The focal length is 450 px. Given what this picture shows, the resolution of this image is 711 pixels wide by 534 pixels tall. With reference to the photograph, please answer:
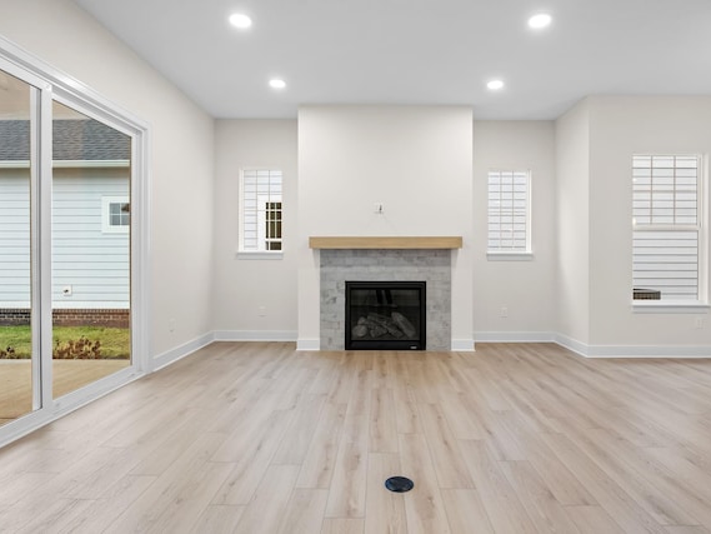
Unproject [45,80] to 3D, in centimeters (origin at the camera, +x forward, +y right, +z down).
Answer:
(301, -206, -124)

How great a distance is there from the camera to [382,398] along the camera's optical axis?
3.51m

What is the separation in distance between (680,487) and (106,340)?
402 cm

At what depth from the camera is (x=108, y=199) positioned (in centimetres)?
384

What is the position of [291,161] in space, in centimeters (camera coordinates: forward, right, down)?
(602, -85, -140)

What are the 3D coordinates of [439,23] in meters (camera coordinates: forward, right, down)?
(3.56, 0.66, -1.92)

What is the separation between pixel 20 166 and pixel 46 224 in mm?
379

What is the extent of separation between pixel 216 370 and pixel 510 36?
13.1ft

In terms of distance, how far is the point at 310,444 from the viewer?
262cm

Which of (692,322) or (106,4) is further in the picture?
(692,322)

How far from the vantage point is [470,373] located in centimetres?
433

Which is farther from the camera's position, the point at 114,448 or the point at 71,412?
the point at 71,412

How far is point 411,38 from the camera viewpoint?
3803mm

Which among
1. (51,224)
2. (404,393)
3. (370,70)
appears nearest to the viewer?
(51,224)

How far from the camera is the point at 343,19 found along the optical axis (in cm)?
351

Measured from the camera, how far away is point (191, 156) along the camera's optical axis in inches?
209

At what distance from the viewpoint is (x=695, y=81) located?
15.4ft

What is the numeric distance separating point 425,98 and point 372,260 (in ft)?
6.49

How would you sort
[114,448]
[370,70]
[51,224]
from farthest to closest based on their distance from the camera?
[370,70], [51,224], [114,448]

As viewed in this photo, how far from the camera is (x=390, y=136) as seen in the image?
5.44 meters

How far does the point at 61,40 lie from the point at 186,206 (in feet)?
7.30

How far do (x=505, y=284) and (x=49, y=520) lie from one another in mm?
5314

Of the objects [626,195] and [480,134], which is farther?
[480,134]
